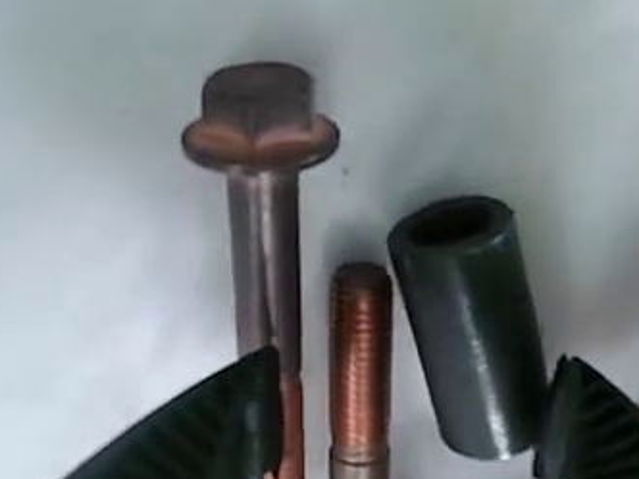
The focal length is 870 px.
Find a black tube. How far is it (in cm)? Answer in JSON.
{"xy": [457, 252], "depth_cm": 12.4}
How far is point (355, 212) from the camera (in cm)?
13.7
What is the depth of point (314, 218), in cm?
13.8
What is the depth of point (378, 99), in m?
0.13
